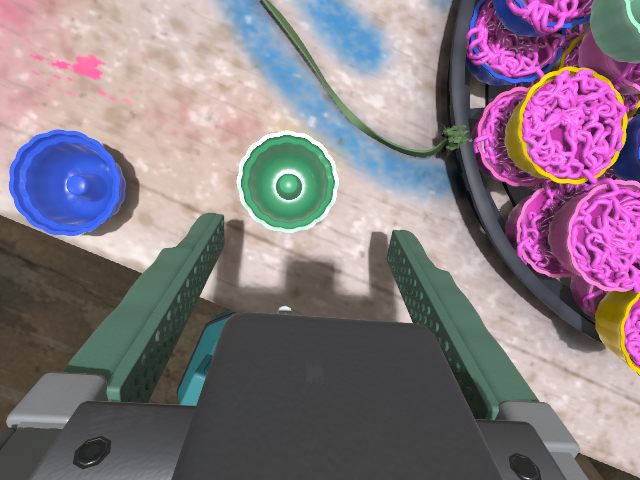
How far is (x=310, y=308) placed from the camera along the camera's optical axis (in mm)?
234

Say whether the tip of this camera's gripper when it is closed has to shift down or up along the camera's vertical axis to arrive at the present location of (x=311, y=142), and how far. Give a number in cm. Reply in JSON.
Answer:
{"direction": "up", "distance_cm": 5.6}

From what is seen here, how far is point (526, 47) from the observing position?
0.651 ft

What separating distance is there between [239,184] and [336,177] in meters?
0.057

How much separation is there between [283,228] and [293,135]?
55mm

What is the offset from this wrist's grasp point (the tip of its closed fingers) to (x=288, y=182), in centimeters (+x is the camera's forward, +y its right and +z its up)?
(4.1, -1.4, 3.4)

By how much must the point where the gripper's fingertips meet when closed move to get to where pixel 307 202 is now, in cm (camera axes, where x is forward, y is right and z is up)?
(6.0, -0.3, 2.4)

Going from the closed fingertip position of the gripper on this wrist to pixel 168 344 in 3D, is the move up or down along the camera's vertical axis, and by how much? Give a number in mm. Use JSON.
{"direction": "down", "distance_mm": 31}

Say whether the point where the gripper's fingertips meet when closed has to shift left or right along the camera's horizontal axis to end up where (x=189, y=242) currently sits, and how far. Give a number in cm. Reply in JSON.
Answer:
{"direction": "left", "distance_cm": 4.5}

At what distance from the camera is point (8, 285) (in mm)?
928

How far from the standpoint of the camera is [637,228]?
0.580ft

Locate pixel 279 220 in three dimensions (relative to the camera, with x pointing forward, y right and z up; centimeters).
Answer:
(21.1, -2.5, 1.2)

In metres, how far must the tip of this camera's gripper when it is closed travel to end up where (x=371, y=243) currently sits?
0.078

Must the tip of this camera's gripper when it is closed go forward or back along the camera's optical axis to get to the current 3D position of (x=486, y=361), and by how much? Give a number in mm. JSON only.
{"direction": "back", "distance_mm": 78}

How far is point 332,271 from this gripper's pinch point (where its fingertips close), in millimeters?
70

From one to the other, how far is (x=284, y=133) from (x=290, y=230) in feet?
0.185

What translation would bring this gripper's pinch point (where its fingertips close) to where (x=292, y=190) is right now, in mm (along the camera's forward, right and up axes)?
(42, -11, 29)

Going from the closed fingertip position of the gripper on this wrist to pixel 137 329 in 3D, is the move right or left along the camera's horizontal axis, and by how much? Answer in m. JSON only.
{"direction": "left", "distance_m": 0.041}

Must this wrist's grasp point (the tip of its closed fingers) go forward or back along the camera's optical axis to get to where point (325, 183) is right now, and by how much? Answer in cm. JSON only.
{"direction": "forward", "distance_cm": 4.6}

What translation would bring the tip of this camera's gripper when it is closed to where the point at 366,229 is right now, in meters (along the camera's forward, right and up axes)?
(0.065, 0.038, 0.006)
